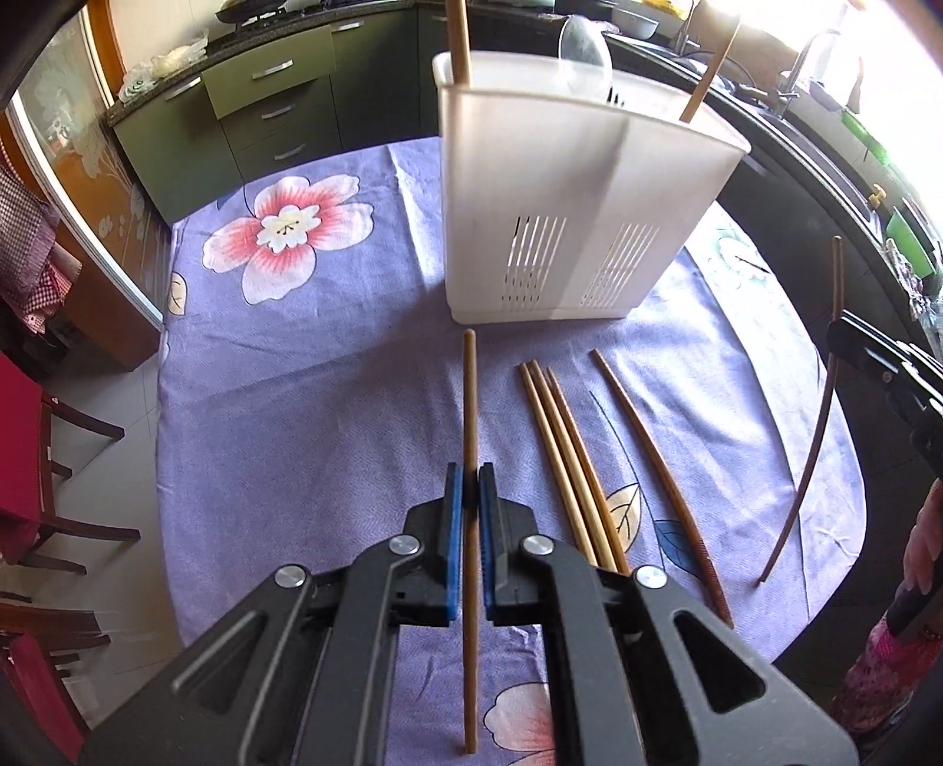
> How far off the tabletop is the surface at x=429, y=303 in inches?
0.0 inches
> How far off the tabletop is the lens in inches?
7.8 inches
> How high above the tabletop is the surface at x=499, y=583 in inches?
4.6 inches
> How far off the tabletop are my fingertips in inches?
2.6 inches
